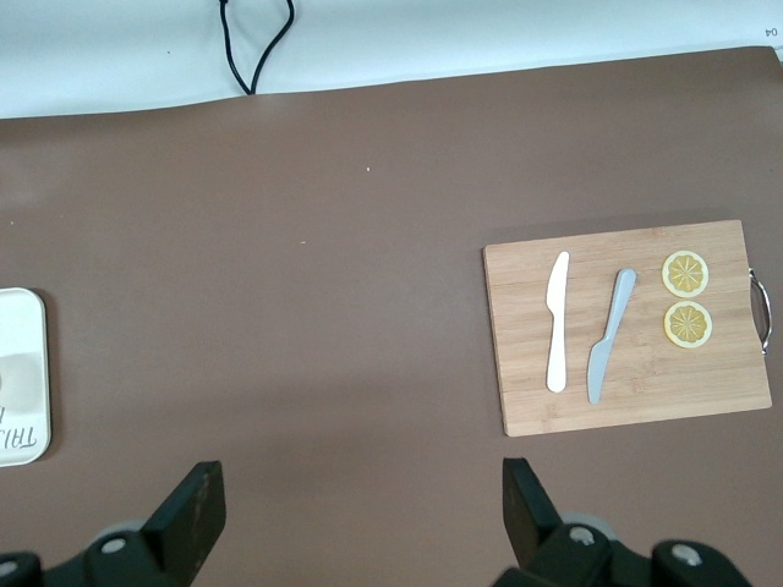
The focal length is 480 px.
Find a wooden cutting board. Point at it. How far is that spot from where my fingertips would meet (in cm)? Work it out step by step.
Where the fingertips would meet: at (363, 467), depth ≈ 16.4 cm
Wooden cutting board: at (656, 379), depth ≈ 57.8 cm
Ahead = object depth − fingertip depth = 57.8 − 16.4 = 41.4 cm
Right of the fingertips ≈ 33.3 cm
Down from the fingertips ≈ 4.4 cm
Distance = √(ahead² + right² + down²) = √(41.4² + 33.3² + 4.4²) = 53.3 cm
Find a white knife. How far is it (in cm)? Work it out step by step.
Location: (556, 292)
Edge pixels: (555, 391), (557, 258)
Span in pixels = √((557 − 555)² + (391 − 258)²) = 133 px
Actual span ≈ 16.4 cm
Depth = focal length × actual span / span in pixels = 480 × 16.4 / 133 = 59.2 cm
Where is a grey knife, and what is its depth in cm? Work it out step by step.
Location: (627, 278)
Edge pixels: (588, 397), (627, 268)
Span in pixels = √((627 − 588)² + (397 − 268)²) = 135 px
Actual span ≈ 16.6 cm
Depth = focal length × actual span / span in pixels = 480 × 16.6 / 135 = 59.0 cm
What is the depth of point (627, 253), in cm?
58.9
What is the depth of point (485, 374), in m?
0.59
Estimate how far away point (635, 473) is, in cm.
58.2
